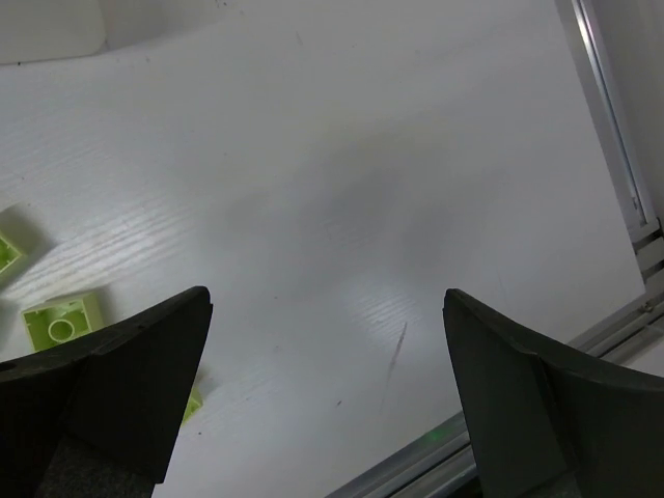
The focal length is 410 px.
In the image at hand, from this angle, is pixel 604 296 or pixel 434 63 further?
pixel 604 296

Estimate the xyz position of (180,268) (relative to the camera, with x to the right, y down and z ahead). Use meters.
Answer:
(-0.102, 0.014, 0.257)

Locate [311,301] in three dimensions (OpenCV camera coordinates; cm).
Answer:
(-2.0, 3.8, 27.9)

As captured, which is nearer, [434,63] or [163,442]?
[163,442]

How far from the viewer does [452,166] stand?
0.295 m

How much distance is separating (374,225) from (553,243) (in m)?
0.151

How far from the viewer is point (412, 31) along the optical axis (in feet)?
0.914

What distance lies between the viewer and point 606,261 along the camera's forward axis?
0.337m

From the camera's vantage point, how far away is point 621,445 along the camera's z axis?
5.6 centimetres

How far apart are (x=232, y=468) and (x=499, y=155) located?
0.294m

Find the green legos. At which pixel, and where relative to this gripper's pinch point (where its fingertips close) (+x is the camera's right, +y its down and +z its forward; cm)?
(60, 320), offset (-15.0, 2.2, 7.5)

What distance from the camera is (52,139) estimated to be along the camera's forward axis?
0.764 ft

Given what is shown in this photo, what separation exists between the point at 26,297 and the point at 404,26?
0.294 meters

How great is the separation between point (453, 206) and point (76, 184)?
0.247 metres

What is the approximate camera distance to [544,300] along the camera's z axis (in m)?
0.325

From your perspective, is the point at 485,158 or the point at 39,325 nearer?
the point at 39,325

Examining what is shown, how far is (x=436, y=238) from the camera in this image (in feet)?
0.975

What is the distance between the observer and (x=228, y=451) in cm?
27.5
